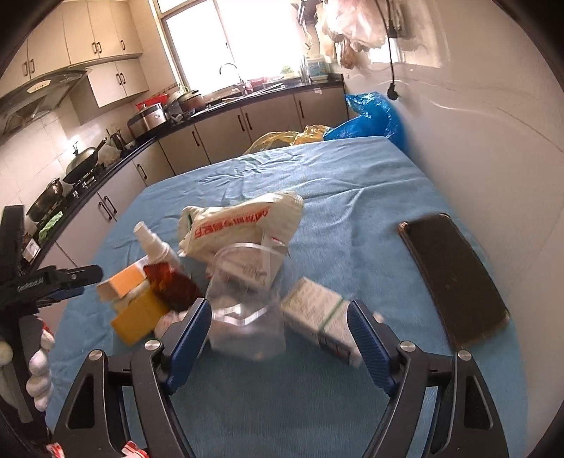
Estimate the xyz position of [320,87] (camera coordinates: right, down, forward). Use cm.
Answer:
(27.7, -101.4, 111.8)

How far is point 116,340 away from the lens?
0.674ft

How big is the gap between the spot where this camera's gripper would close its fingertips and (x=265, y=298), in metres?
0.026

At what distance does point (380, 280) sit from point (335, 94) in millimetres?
1414

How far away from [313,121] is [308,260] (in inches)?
53.52

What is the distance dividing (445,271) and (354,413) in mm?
159

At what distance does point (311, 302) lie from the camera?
162 millimetres

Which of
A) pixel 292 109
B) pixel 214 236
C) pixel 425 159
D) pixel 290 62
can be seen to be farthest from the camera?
pixel 290 62

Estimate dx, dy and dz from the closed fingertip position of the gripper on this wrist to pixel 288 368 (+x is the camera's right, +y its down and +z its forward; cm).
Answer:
(0.7, 6.7, 2.9)

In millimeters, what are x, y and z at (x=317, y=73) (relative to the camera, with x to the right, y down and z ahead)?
(314, -1369, 1331)

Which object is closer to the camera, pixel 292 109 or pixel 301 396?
pixel 301 396

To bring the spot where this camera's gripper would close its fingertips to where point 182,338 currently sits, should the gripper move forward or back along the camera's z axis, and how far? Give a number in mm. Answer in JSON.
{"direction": "back", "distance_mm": 53}

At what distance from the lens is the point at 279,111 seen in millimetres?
1254

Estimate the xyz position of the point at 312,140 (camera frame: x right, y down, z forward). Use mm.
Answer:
(127, -384, 733)

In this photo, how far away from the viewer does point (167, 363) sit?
63 millimetres

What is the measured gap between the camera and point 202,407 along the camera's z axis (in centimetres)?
14.1

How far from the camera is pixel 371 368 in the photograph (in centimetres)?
7.4

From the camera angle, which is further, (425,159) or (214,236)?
(425,159)

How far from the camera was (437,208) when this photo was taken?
239 mm

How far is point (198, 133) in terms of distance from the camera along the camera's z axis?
1377 mm

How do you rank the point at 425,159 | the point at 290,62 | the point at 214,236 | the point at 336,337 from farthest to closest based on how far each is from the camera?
the point at 290,62, the point at 425,159, the point at 214,236, the point at 336,337

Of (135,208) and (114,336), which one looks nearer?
(114,336)

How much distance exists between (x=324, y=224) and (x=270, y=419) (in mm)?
226

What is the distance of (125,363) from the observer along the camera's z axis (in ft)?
0.192

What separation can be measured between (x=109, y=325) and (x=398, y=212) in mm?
436

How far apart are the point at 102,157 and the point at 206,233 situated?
1.753m

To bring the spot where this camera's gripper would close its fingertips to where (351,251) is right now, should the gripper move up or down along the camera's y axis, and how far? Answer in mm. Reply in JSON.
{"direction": "up", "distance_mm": 27}
